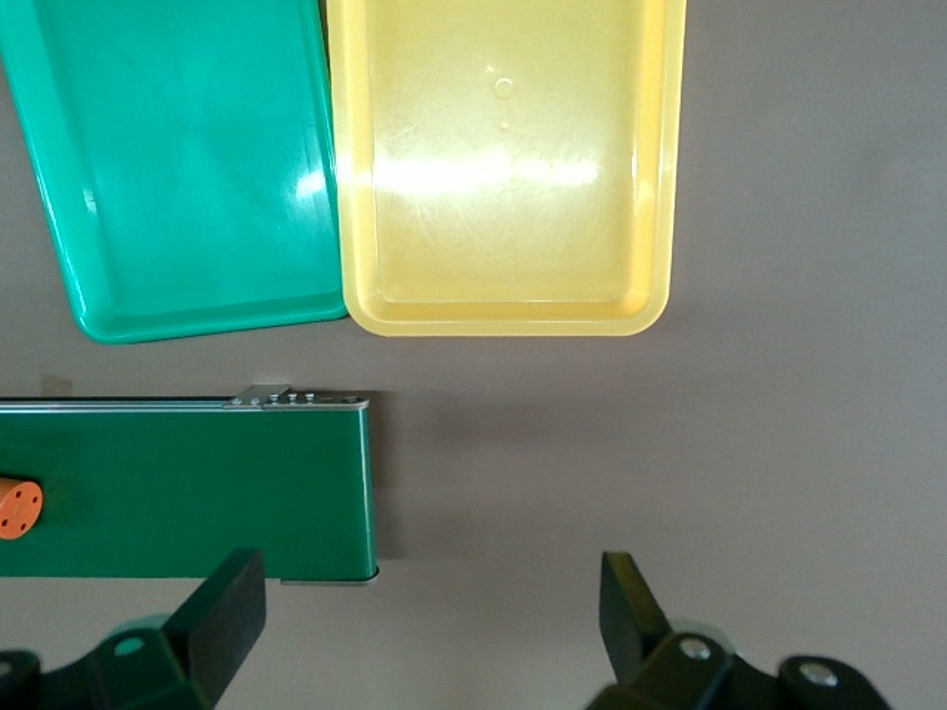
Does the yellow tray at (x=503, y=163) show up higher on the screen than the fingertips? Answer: yes
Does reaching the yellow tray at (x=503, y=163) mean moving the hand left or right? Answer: right
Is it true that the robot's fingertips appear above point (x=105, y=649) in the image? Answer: yes
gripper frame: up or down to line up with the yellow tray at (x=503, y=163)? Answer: up
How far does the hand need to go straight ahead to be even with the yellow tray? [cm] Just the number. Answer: 32.7
